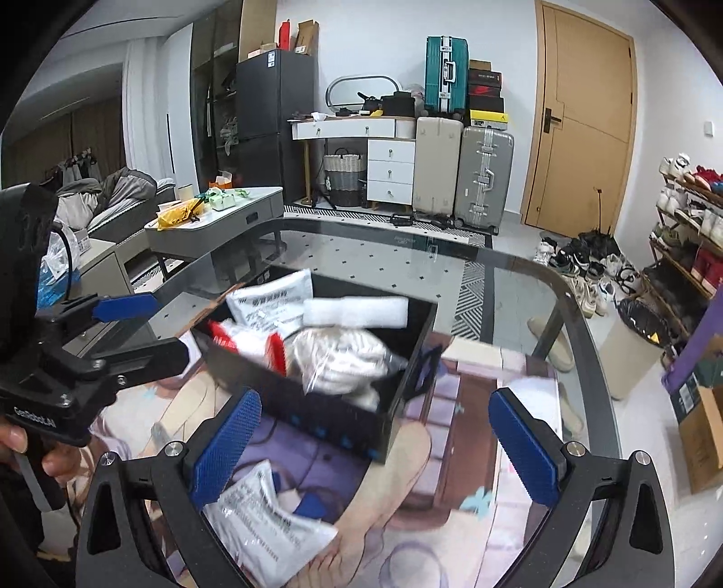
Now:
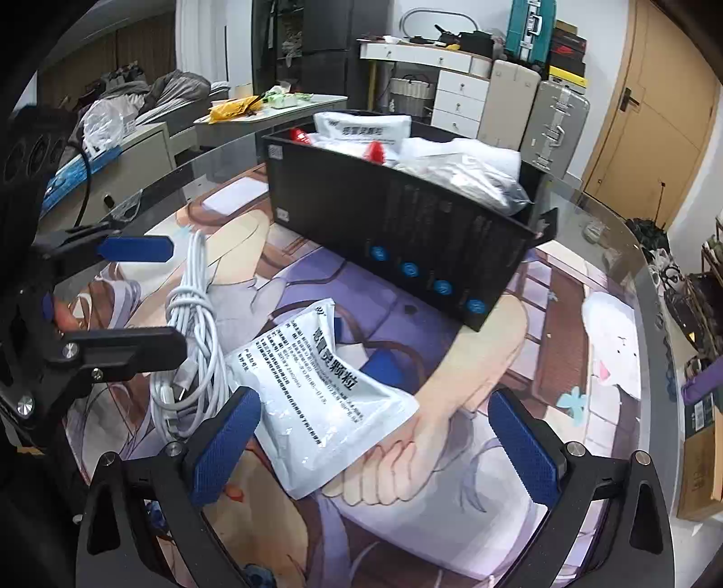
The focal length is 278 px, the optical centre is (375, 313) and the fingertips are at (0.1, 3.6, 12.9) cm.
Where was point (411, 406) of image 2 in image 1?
[331, 533]
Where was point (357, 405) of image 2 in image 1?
[295, 535]
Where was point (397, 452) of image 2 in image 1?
[330, 559]
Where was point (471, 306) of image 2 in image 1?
[370, 452]
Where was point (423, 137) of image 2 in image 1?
[321, 291]
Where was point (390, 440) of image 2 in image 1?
[323, 553]
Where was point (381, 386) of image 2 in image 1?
[308, 523]
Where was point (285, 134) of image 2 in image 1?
[203, 324]
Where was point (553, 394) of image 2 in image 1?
[456, 500]
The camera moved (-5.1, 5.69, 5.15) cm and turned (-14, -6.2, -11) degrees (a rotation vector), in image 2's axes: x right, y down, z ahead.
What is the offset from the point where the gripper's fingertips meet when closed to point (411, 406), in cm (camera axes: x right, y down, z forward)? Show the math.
Match in image 1: (331, 533)
Lens distortion: too large to triangulate
Estimated depth ≈ 11.7 cm
Right of the camera ≈ 1.6 cm
Down from the camera ≈ 4.1 cm
Offset = (right, down, depth) - fingertips = (1.6, 4.1, 11.7) - (0.1, 3.6, 12.9) = (1.5, 0.5, -1.2) cm
Between the fingers? yes
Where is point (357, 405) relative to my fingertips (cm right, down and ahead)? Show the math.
Match in image 1: (295, 535)
Lens distortion: too large to triangulate
Estimated depth ≈ 11.6 cm
Right of the camera ≈ -0.8 cm
Down from the camera ≈ 4.0 cm
Offset = (right, down, depth) - fingertips = (-0.8, 4.0, 11.6) - (0.1, 3.6, 12.9) = (-0.9, 0.4, -1.3) cm
Between the fingers? yes
